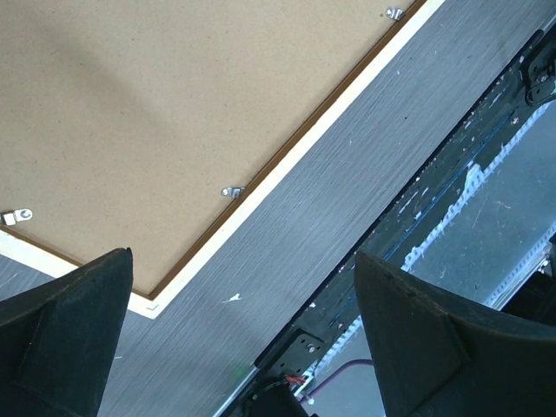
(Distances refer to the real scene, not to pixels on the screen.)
Please give distance of point (317, 359) from point (40, 137).
Answer:
Approx. 17.3 in.
Please give distance of point (532, 62) from point (421, 122).
Answer:
Approx. 6.7 in.
Please give distance of point (200, 254) from point (319, 356).
Answer:
Approx. 11.5 in.
How far from the camera would you say point (319, 356) is?
Answer:
Approx. 20.3 in.
Need depth of point (200, 254) from the camera.
Answer:
Approx. 12.0 in.
Estimate depth: point (389, 299).
Answer:
Approx. 4.5 in.
